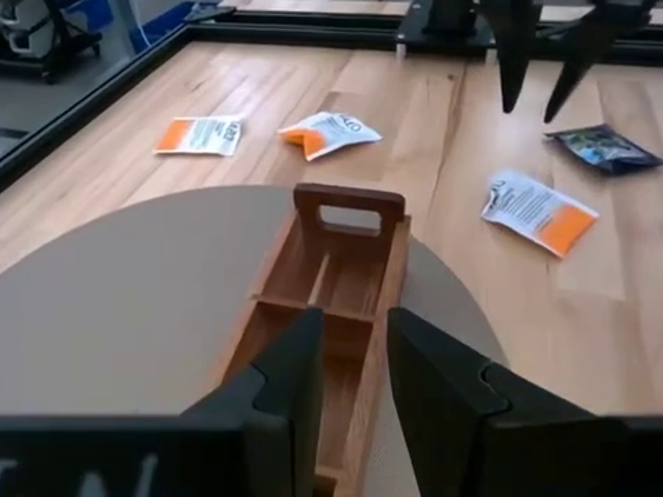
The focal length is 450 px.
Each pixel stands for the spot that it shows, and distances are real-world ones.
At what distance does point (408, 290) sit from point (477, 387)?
0.778ft

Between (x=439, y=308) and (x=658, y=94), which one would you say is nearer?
(x=439, y=308)

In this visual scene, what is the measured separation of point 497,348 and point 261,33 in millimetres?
534

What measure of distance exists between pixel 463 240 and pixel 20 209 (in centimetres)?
38.2

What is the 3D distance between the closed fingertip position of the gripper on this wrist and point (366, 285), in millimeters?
189

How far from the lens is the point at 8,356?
0.916 feet

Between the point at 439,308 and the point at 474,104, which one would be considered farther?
the point at 474,104

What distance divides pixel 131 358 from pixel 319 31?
19.42 inches

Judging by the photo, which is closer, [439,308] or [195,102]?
[439,308]

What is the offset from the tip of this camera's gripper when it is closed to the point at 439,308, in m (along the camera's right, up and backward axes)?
(0.063, -0.019, -0.181)

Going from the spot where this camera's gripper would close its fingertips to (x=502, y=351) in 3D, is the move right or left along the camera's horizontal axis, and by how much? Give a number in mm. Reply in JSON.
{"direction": "right", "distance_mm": 95}

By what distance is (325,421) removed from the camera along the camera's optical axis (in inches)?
9.25

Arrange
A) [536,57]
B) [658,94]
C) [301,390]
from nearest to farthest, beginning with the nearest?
[301,390]
[658,94]
[536,57]

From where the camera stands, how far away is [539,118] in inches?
17.50

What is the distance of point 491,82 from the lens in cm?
50.0

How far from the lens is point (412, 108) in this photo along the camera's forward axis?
0.47 meters

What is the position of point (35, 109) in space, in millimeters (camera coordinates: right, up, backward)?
(-1595, 748, -2336)

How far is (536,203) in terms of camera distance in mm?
342

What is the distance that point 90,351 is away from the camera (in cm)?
27.9

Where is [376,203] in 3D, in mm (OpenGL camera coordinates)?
(27, 27, -271)

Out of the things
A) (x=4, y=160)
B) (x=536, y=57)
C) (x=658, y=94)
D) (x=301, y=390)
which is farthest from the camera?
(x=536, y=57)

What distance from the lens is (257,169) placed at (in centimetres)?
40.9

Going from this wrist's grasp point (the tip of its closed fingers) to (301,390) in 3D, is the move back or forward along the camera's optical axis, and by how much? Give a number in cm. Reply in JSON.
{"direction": "back", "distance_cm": 4.1}

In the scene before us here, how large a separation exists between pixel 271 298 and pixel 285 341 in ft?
0.52

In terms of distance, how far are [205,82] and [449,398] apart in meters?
0.56

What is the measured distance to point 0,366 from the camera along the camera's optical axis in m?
0.27

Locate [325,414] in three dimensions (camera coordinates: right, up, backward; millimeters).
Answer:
(-3, -89, -238)
